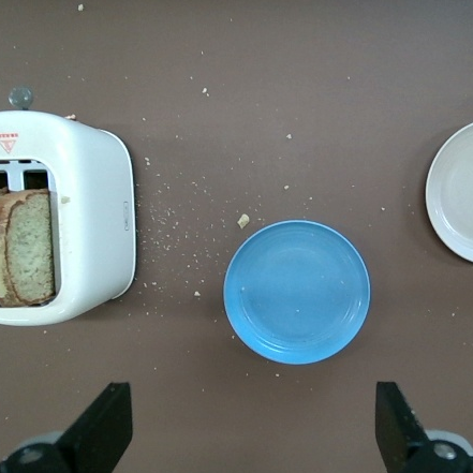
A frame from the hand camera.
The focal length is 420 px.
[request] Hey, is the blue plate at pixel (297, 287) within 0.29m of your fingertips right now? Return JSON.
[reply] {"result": false}
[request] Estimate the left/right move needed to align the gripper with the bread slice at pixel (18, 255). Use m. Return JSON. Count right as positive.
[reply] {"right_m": -0.227}
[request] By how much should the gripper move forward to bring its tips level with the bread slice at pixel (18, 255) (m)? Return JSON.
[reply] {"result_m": 0.210}
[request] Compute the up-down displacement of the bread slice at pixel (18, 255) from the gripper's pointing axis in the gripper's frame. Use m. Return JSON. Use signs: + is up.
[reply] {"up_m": 0.024}
